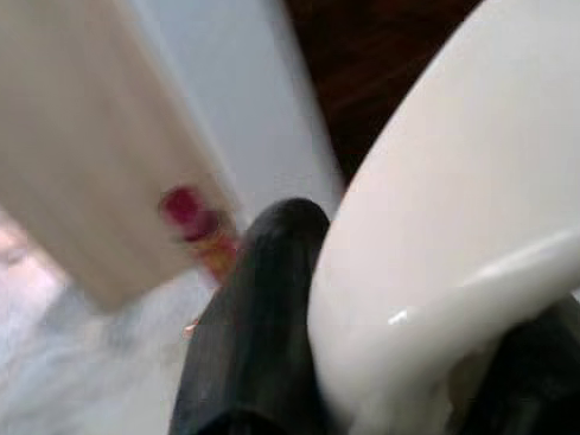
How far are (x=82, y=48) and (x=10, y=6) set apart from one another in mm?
126

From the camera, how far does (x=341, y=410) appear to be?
61 mm

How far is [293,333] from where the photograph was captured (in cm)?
6.4

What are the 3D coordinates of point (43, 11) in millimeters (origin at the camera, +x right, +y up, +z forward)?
(-440, 369, 888)

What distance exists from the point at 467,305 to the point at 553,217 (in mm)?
14

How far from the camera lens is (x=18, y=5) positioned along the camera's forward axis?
0.876 metres

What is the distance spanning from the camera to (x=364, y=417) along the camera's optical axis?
61 mm

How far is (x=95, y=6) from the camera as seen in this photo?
0.901 meters

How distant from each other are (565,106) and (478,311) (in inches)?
1.08

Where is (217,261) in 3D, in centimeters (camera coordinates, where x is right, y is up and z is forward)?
(-15.0, -9.2, 101.7)

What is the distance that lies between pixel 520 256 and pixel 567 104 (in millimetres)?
20

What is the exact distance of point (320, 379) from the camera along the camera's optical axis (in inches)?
2.43

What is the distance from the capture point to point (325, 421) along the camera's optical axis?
2.51 inches

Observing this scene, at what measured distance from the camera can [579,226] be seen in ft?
0.172
